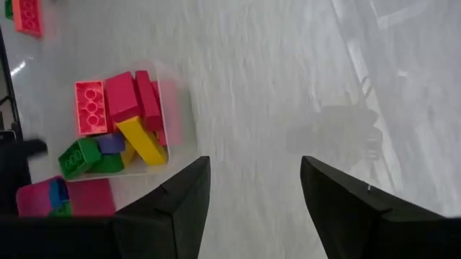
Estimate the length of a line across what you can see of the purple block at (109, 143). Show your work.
Physical size ≈ 2.4 cm
Endpoints: (108, 134), (111, 153)
Size in pixels = √((111 − 108)² + (153 − 134)²) = 19 px
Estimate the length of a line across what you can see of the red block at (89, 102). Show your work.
Physical size ≈ 6.6 cm
Endpoints: (88, 81), (93, 134)
Size in pixels = √((93 − 88)² + (134 − 81)²) = 53 px
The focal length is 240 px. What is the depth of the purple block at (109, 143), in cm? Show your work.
Distance = focal length × physical size / size in pixels = 240 × 2.4 / 19 = 30.3 cm
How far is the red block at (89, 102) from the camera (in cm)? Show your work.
Distance = focal length × physical size / size in pixels = 240 × 6.6 / 53 = 29.9 cm
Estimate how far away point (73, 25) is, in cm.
39.4
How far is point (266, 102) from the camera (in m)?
0.273
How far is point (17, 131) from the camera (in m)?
0.464
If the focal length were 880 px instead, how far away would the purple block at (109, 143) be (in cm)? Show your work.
Distance = focal length × physical size / size in pixels = 880 × 2.4 / 19 = 111.2 cm
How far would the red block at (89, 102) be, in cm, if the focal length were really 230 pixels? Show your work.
Distance = focal length × physical size / size in pixels = 230 × 6.6 / 53 = 28.6 cm
